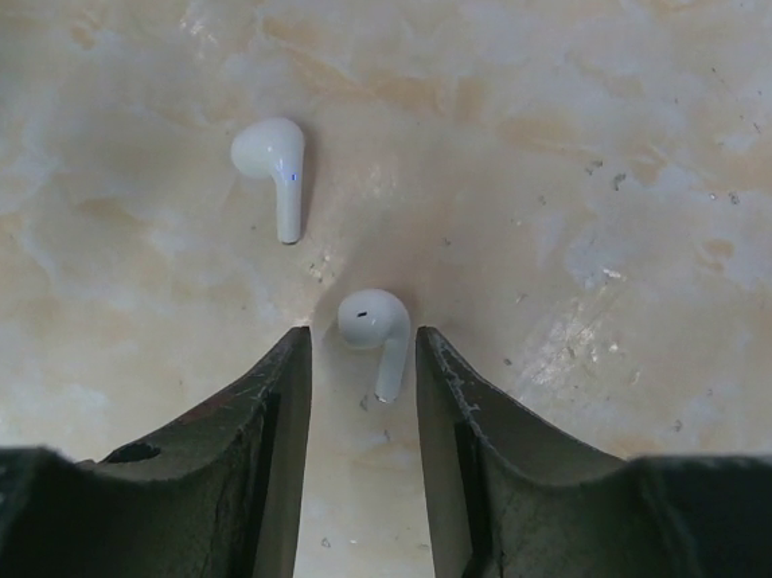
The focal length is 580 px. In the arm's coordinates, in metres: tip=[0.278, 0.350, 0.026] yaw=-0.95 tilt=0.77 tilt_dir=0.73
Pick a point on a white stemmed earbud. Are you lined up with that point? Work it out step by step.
White stemmed earbud: pixel (373, 319)
Spot straight below the gripper: (367, 332)
Gap right in the image ≈ 0.002 m
Gap up in the image ≈ 0.004 m
Image right, in the arm's axes = (cos(yaw), sin(yaw)) = (cos(-0.95), sin(-0.95)) = (0.582, -0.813)
Image up, in the arm's axes = (-sin(yaw), cos(yaw)) = (0.813, 0.582)
Move = gap right × image right + gap up × image up = 0.002 × (0.582, -0.813) + 0.004 × (0.813, 0.582) = (0.004, 0.001) m
Goal = tip + move = (0.278, 0.350) + (0.004, 0.001) = (0.282, 0.351) m
Length of the move = √(0.004² + 0.001²) = 0.004 m
Lined up (within 0.02 m)? 0.004 < 0.02, so yes
